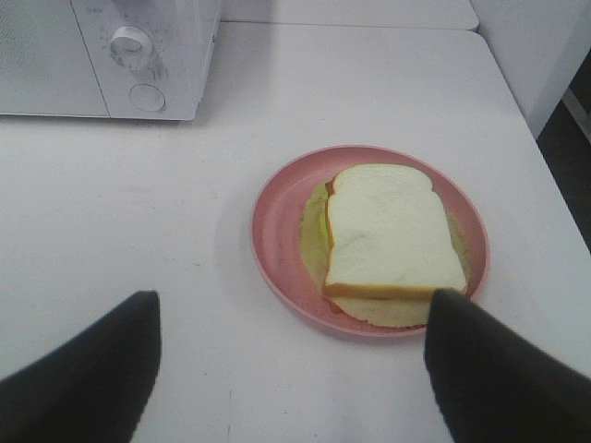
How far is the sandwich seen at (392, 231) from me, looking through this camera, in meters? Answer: 0.387m
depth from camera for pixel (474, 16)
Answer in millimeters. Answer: 719mm
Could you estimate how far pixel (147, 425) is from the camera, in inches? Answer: 13.0in
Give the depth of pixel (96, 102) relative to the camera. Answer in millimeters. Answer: 495mm
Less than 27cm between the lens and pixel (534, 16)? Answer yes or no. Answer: no
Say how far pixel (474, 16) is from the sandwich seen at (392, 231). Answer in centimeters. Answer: 49.6cm
